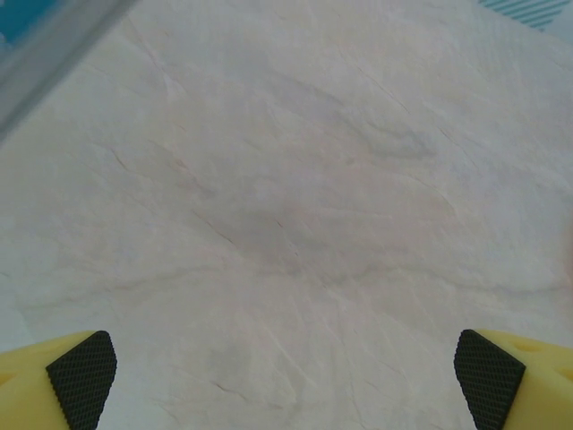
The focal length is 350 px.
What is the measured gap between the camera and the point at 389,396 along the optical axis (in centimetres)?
24.4

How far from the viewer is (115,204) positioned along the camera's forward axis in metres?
0.267

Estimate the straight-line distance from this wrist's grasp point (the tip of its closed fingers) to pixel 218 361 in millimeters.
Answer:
164

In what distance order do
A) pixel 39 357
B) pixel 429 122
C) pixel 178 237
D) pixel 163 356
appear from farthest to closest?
pixel 429 122, pixel 178 237, pixel 163 356, pixel 39 357

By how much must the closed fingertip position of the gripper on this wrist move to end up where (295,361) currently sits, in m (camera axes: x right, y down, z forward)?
(0.009, 0.066, 0.152)

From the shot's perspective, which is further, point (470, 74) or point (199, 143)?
point (470, 74)

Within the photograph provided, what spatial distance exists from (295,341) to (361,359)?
5.0 cm

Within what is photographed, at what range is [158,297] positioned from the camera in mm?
248

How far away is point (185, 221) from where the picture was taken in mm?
270

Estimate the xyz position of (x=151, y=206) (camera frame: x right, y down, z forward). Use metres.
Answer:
(-0.100, -0.008, 0.271)

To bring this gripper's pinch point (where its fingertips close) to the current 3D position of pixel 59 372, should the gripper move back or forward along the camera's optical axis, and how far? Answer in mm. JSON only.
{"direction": "back", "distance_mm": 21}

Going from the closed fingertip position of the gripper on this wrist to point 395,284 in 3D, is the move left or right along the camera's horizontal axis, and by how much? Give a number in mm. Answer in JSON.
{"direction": "right", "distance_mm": 88}

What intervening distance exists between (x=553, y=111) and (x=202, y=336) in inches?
16.21

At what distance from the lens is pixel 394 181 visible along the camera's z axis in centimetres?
30.9

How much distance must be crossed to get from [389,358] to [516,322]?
113mm

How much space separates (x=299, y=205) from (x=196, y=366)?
0.464ft

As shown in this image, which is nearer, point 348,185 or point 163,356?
point 163,356

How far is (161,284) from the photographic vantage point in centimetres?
25.1

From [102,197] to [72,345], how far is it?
214 mm

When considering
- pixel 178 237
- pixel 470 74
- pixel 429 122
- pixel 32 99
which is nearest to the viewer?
pixel 178 237

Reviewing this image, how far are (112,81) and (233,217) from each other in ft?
0.543

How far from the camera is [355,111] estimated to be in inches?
13.01

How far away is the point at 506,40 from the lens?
39.7cm

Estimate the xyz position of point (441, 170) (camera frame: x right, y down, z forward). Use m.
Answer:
(0.147, -0.042, 0.320)

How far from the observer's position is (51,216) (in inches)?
10.14

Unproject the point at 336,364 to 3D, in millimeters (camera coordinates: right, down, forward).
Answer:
(39, 104, 247)
